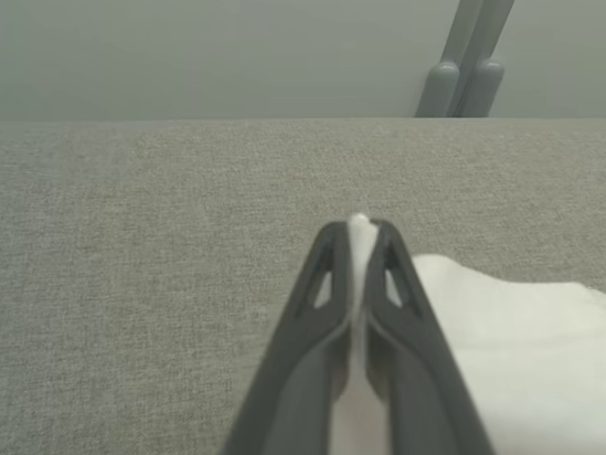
<question>The point at column 246, row 362 is how far from the camera (centimetres)? Reply in plain English.</question>
<answer>The point at column 246, row 362 is at a depth of 20.9 cm.</answer>
<question>The point at column 193, row 29 is how far from the camera (centimetres)? Reply in plain English.</question>
<answer>Seen from the camera, the point at column 193, row 29 lies at a depth of 55.4 cm.</answer>
<question>I want to know how far the point at column 426, row 55 is from the camera. Answer in centimetres. Reply in plain English.</question>
<answer>The point at column 426, row 55 appears at a camera distance of 62.5 cm.</answer>
<question>How far off is the point at column 464, row 214 from whoever took this picture (centimetres)? Reply in plain English.</question>
<answer>From the viewpoint of this photo, the point at column 464, row 214 is 28.0 cm away.</answer>
